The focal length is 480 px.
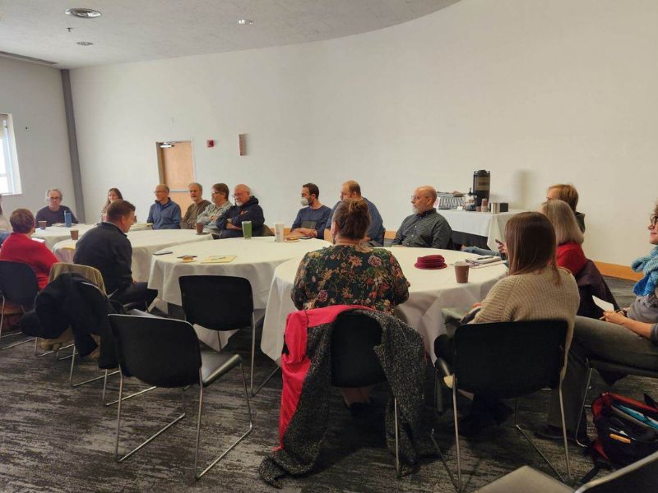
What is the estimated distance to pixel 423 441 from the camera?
226 cm

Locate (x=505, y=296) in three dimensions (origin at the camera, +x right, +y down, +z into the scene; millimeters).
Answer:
(720, 203, 1989)

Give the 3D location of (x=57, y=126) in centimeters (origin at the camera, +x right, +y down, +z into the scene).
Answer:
(-547, -243, 960)

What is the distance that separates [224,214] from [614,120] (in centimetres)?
453

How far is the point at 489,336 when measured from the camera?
188 centimetres

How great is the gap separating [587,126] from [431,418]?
4598 millimetres

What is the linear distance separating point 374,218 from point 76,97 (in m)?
8.03

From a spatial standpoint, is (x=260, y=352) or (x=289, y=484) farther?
(x=260, y=352)

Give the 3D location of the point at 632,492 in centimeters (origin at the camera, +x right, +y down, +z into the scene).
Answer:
(62, 50, 100)

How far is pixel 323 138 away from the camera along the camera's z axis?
8414 mm

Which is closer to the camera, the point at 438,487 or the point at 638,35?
the point at 438,487

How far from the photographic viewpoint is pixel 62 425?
2650 millimetres

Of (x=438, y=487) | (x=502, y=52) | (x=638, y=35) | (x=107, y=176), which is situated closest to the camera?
(x=438, y=487)

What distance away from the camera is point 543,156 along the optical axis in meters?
6.17

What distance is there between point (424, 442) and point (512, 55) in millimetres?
5596

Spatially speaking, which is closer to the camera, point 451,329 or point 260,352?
point 451,329

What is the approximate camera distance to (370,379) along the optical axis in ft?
6.84

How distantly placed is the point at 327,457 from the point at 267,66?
7.66 m

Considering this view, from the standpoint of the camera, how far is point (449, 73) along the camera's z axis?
699 cm

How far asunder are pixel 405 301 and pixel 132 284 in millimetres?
2392

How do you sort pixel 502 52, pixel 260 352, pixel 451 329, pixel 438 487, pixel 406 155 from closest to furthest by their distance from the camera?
1. pixel 438 487
2. pixel 451 329
3. pixel 260 352
4. pixel 502 52
5. pixel 406 155

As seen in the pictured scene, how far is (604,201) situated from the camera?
18.7 feet

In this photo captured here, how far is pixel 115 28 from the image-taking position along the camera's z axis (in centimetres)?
701
